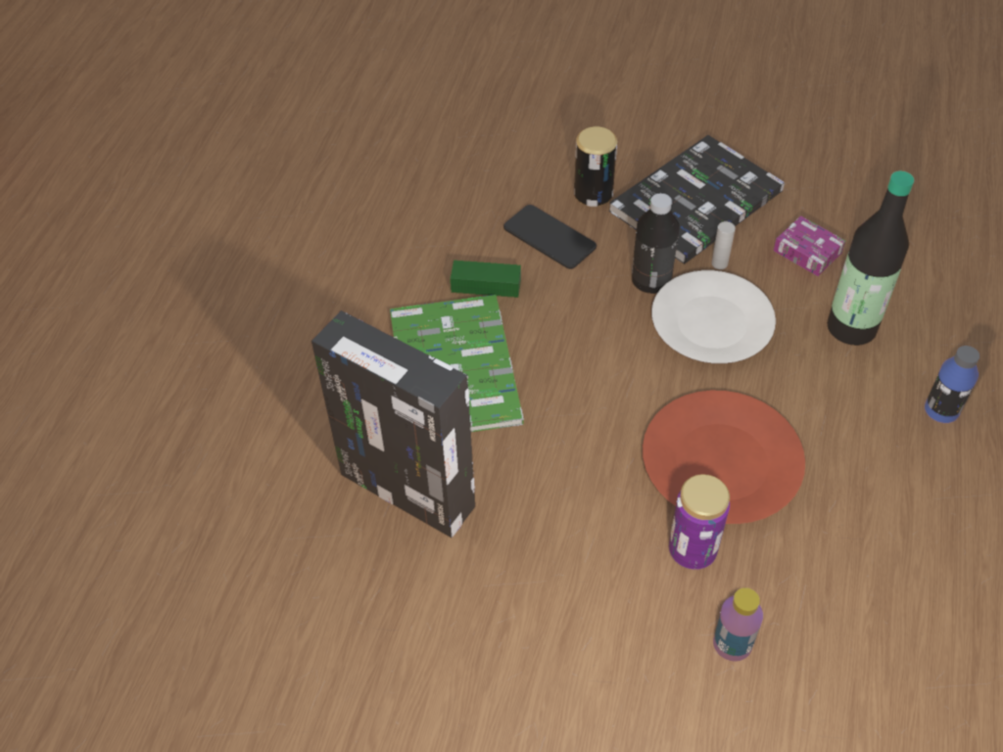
- range the book @ <701, 193> to the box @ <809, 246>: 20 centimetres
- viewer distance to the box @ <809, 246>: 185 centimetres
- the book @ <701, 193> vs the bottle @ <738, 625> closest: The bottle
- lens-to-block @ <486, 278> distance: 181 centimetres
- pixel <760, 463> depth: 163 centimetres
- pixel <613, 474> distance to camera: 162 centimetres
- lens-to-pixel <602, 136> distance: 188 centimetres
- measured depth of pixel <483, 350>: 175 centimetres
